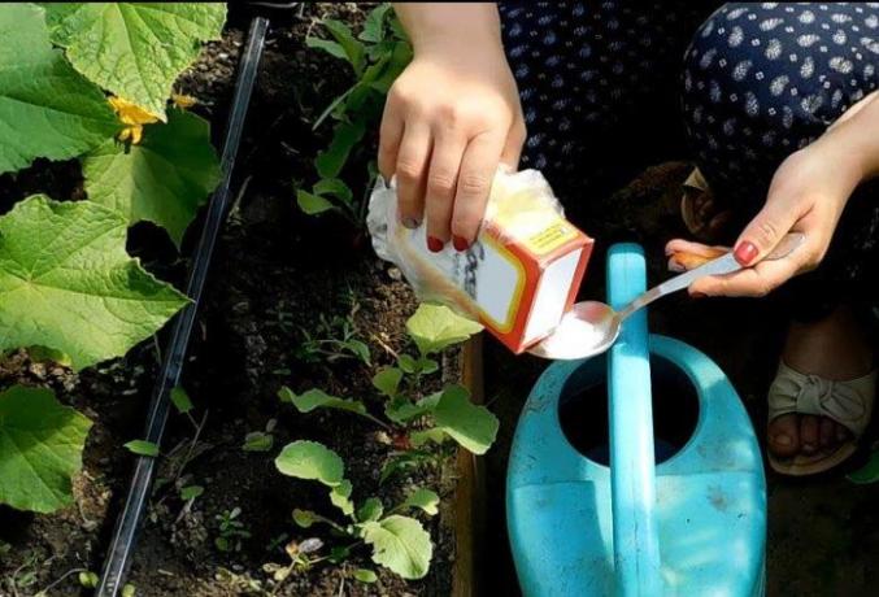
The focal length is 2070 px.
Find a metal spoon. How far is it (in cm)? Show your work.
Pixel: (606, 321)
Opposite edges: (529, 352), (799, 232)
Span in pixels = √((799 - 529)² + (352 - 232)²) = 295 px
Real span ≈ 19.9 cm
Distance from the camera = focal length × real span / span in pixels = 2070 × 19.9 / 295 = 139.6 cm
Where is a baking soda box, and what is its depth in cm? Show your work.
Pixel: (500, 261)
Opposite edges: (378, 251), (586, 266)
Span in pixels = √((586 - 378)² + (266 - 251)²) = 209 px
Real span ≈ 13.0 cm
Distance from the camera = focal length × real span / span in pixels = 2070 × 13.0 / 209 = 128.8 cm
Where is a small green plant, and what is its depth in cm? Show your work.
Pixel: (405, 401)
Opposite edges: (301, 412), (465, 388)
Span in pixels = √((465 - 301)² + (412 - 388)²) = 166 px
Real span ≈ 12.0 cm
Distance from the camera = focal length × real span / span in pixels = 2070 × 12.0 / 166 = 149.6 cm
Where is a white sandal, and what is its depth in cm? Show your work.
Pixel: (822, 405)
Opposite edges: (771, 466), (874, 369)
Span in pixels = √((874 - 771)² + (466 - 369)²) = 141 px
Real span ≈ 11.2 cm
Distance from the camera = focal length × real span / span in pixels = 2070 × 11.2 / 141 = 164.4 cm
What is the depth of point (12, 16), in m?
1.417
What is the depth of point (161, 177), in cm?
156.4
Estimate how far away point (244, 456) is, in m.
1.572
